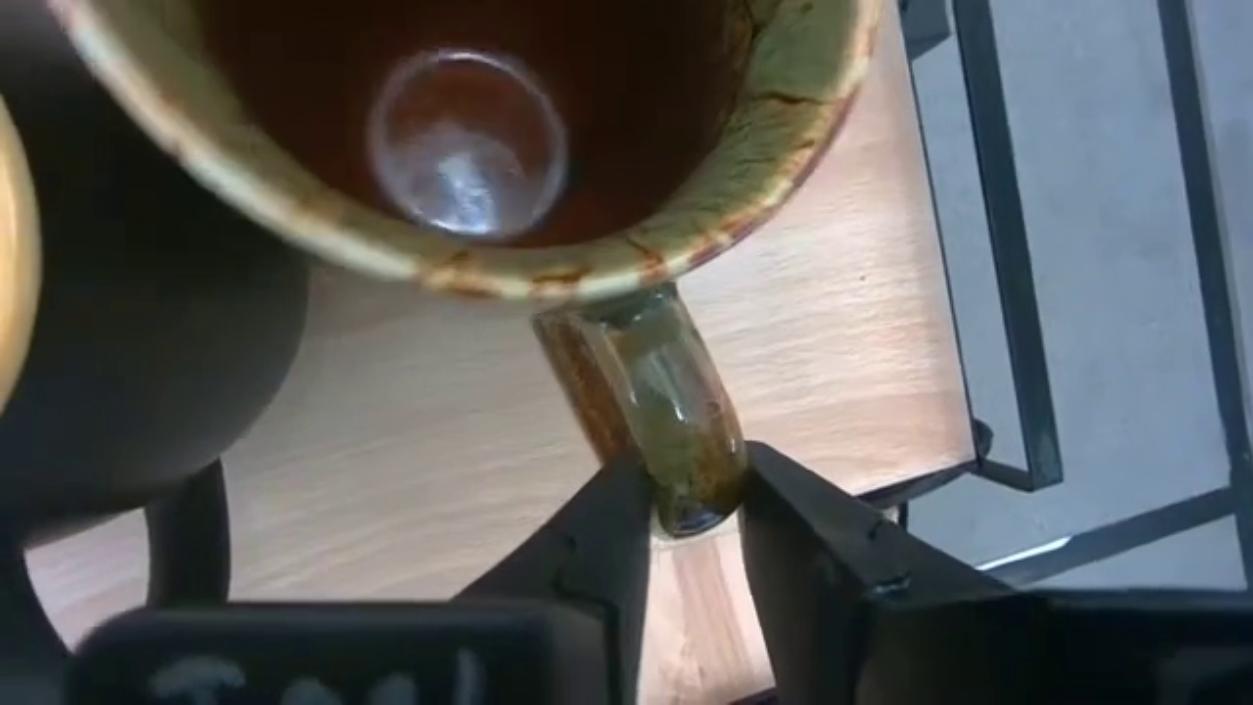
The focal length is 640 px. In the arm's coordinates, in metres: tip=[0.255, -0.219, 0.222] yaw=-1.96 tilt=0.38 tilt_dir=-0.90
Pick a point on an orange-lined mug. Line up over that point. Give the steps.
Orange-lined mug: at (533, 149)
Where the gripper would land: (690, 463)
Offset right in the picture ≈ -0.024 m
Offset up in the picture ≈ 0.070 m
Picture right, in the arm's axes = (cos(yaw), sin(yaw)) = (cos(-1.96), sin(-1.96)) = (-0.379, -0.925)
Picture up, in the arm's axes = (-sin(yaw), cos(yaw)) = (0.925, -0.379)
Move = offset right · picture right + offset up · picture up = -0.024 · (-0.379, -0.925) + 0.070 · (0.925, -0.379) = (0.074, -0.004) m
Goal = tip + move = (0.255, -0.219) + (0.074, -0.004) = (0.329, -0.223) m
Length of the move = √(0.074² + (-0.004)²) = 0.074 m
Lined up already (within 0.02 m)? 0.074 ≥ 0.02, so no
